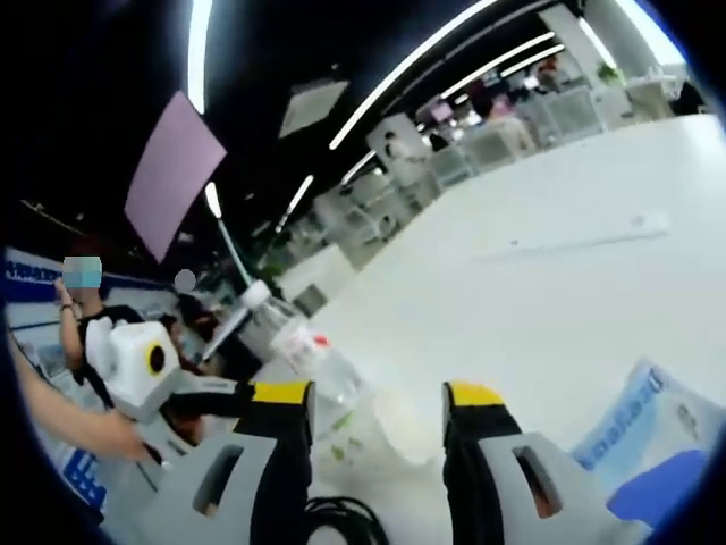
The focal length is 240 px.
Estimate, in the real 3D scene, the distance from the spot at (348,77) to the spot at (329,83).
[A] 1.9 ft
[B] 1.0 ft
A
From this vantage point, how far off is the spot at (235,385)?
[A] 0.4 ft
[B] 1.0 ft
[C] 0.6 ft
[D] 1.8 ft
C
I need to know: is the spot at (538,114) nearer the camera than the spot at (329,83) is?
[A] Yes
[B] No
A
What's the camera's distance to the spot at (349,75)?
[A] 24.5 ft
[B] 14.4 ft
[C] 8.5 ft
[D] 5.0 ft
C
I'd like the distance from the camera to the spot at (514,323).
[A] 0.2 ft
[B] 0.7 ft
[C] 1.3 ft
[D] 0.4 ft
B
Measure the straight-line distance from the spot at (235,385) to the spot at (514,323).
[A] 1.5 ft
[B] 2.6 ft
[C] 0.9 ft
[D] 0.6 ft
C
Find the depth of the spot at (348,77).
[A] 17.8 ft
[B] 8.6 ft
B
Depth of the spot at (577,284) from the viewer?
[A] 0.3 ft
[B] 0.6 ft
B
